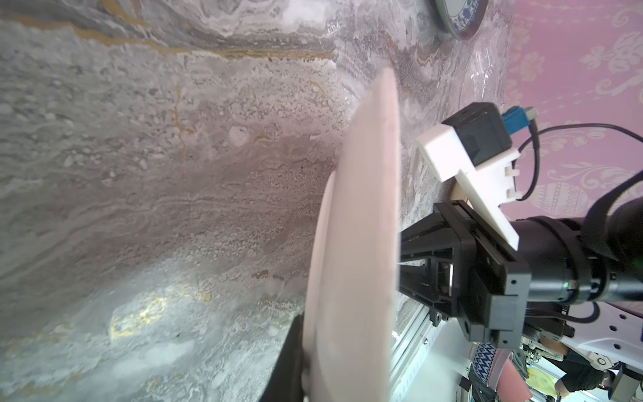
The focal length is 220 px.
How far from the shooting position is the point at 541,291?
154mm

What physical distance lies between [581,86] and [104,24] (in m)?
0.693

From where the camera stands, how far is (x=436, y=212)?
0.654 feet

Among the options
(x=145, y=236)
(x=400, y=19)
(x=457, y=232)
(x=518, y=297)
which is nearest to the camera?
(x=145, y=236)

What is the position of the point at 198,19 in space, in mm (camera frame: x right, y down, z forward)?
(-54, -75, 102)

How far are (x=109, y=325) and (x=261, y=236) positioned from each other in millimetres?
77

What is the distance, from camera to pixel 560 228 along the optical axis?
162 millimetres

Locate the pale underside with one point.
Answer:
(358,244)

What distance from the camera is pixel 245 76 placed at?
11.9 cm

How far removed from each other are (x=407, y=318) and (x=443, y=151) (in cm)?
26.5

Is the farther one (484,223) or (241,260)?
(484,223)

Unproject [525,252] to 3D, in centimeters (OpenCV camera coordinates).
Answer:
(14.4, 3.6, 15.7)

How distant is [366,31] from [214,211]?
164 millimetres

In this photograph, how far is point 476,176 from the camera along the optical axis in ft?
0.481

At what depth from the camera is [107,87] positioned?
0.086 metres

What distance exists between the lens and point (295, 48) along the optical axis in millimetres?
136

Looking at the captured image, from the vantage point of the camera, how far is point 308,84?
146 millimetres

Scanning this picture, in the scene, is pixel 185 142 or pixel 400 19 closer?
pixel 185 142
